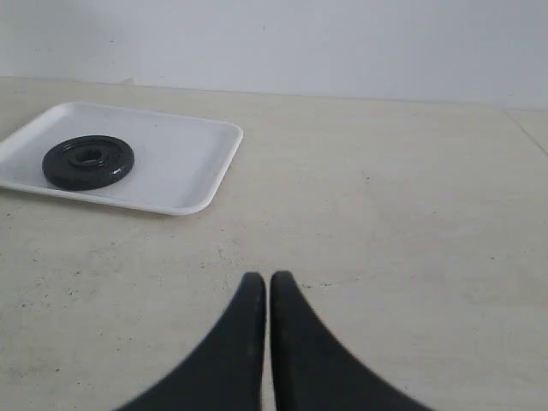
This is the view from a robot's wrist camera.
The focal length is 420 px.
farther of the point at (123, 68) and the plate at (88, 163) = point at (123, 68)
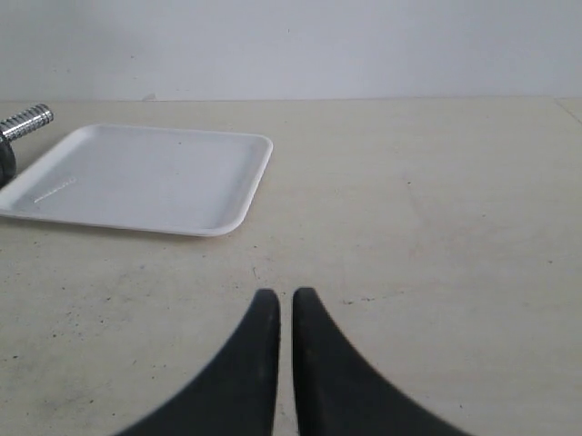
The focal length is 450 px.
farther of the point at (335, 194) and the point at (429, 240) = point at (335, 194)
